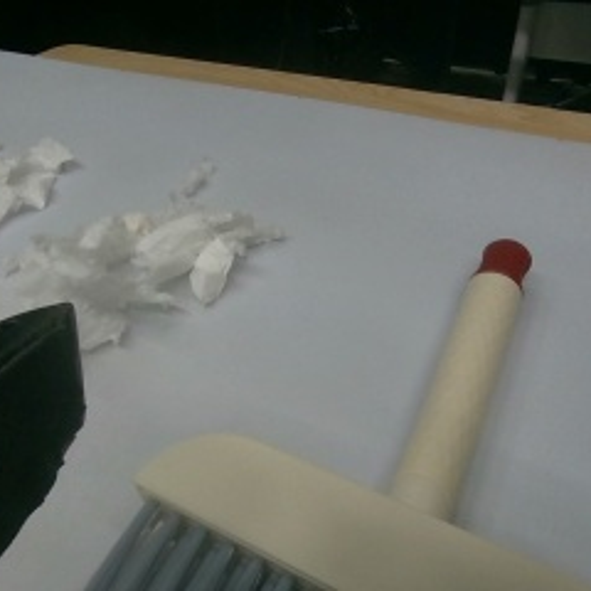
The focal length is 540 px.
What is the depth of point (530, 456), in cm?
18.8
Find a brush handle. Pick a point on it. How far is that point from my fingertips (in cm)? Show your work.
Where the fingertips would meet: at (329, 326), depth ≈ 11.2 cm
Brush handle: at (434, 461), depth ≈ 17.2 cm
Ahead = object depth - fingertip depth = 17.2 - 11.2 = 6.0 cm
Right of the fingertips ≈ 3.8 cm
Down from the fingertips ≈ 4.7 cm
Total distance = √(ahead² + right² + down²) = √(6.0² + 3.8² + 4.7²) = 8.5 cm
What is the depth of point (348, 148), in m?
0.367
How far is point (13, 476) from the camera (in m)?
0.068
